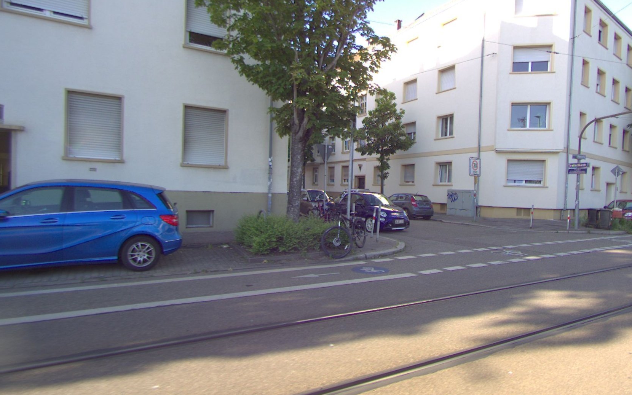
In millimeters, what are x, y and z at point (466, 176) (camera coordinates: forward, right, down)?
(23702, 9705, -1298)

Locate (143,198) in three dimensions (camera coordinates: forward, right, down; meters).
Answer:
(7.13, -3.18, 0.01)

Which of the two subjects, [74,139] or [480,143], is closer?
[74,139]

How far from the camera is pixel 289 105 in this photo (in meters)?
10.8

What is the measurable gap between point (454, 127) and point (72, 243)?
75.7 ft

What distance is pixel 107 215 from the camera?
673cm

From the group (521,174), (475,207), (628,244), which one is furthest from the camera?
(475,207)

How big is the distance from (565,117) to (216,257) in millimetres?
22650

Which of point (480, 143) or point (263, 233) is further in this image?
point (480, 143)

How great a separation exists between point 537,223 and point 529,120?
10.5 m

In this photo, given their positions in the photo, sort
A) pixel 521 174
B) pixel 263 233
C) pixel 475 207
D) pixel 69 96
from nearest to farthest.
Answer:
pixel 263 233, pixel 69 96, pixel 521 174, pixel 475 207

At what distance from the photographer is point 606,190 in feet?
89.3

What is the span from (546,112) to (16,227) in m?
23.9

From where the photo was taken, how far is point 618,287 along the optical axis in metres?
5.96

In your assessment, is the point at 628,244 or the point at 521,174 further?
the point at 521,174

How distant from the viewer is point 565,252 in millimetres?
9121

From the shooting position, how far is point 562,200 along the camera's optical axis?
856 inches

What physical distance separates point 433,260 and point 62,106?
944 cm

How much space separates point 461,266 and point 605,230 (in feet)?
42.6

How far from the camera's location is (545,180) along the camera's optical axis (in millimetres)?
21251

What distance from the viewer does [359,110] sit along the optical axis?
8982 mm

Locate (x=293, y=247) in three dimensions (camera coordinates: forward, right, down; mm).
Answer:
(8527, -506, 1093)

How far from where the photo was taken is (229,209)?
11.3m
